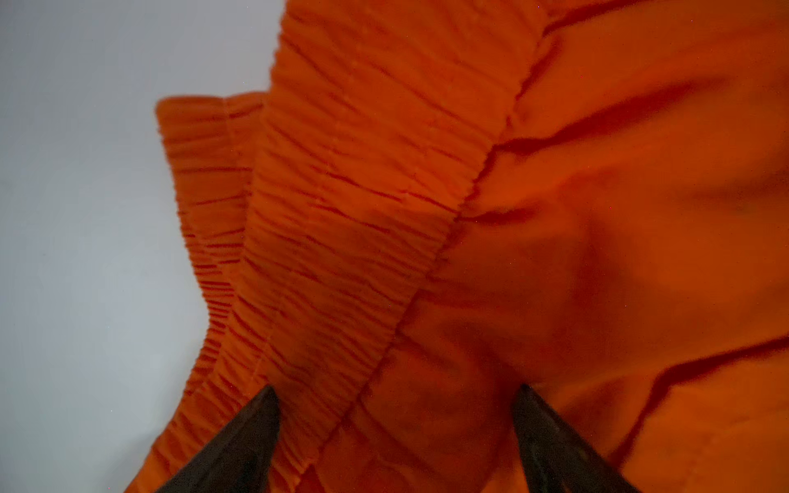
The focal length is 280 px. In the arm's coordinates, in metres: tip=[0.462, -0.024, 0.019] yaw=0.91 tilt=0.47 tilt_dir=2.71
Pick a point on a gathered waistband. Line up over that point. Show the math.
Gathered waistband: pixel (341, 192)
Going straight down, the gripper lands at: (390, 400)
Error right in the image: about -0.014 m
Error up in the image: about 0.065 m
Image right, in the arm's axes = (cos(yaw), sin(yaw)) = (cos(0.91), sin(0.91)) = (0.614, 0.790)
Image up, in the arm's axes = (-sin(yaw), cos(yaw)) = (-0.790, 0.614)
Move = error right * image right + error up * image up = -0.014 * (0.614, 0.790) + 0.065 * (-0.790, 0.614) = (-0.060, 0.029) m
Goal = tip + move = (0.462, -0.024) + (-0.060, 0.029) = (0.402, 0.005) m
Length of the move = sqrt((-0.060)^2 + 0.029^2) = 0.067 m
Lined up before the move (within 0.02 m)? 0.067 >= 0.02, so no
